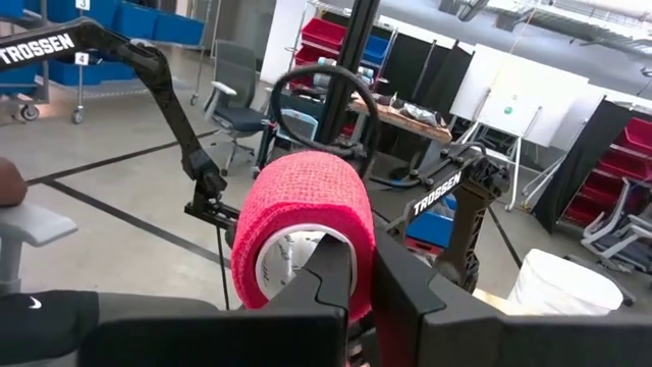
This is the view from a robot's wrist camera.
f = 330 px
Query: Which is at less depth: point (424, 295) or point (520, 41)?
[A] point (520, 41)
[B] point (424, 295)
Result: B
Query: What depth would a depth sensor at the camera report for point (523, 246)?
[A] 16ft
[B] 11ft
[C] 22ft
Result: B
Query: Which is nearest the camera out of point (139, 135) and point (545, 161)?
[A] point (139, 135)
[B] point (545, 161)
Result: A
